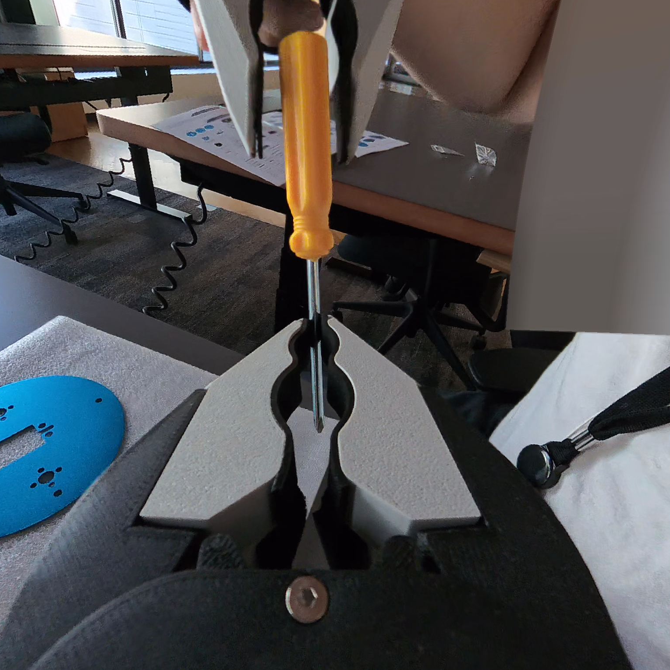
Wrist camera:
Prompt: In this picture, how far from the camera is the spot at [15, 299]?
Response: 32.7 centimeters

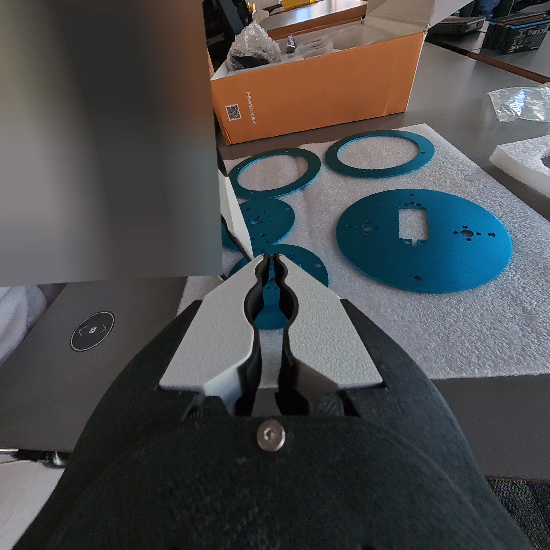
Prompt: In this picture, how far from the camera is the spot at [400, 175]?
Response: 24.1 centimeters

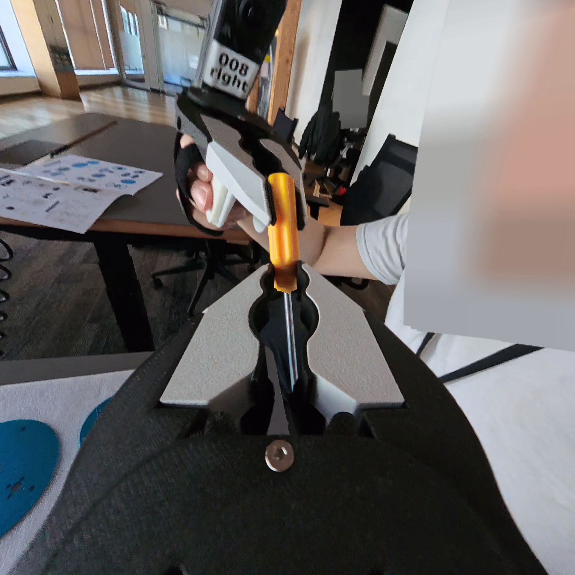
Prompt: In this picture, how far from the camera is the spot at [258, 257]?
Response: 121.6 centimeters

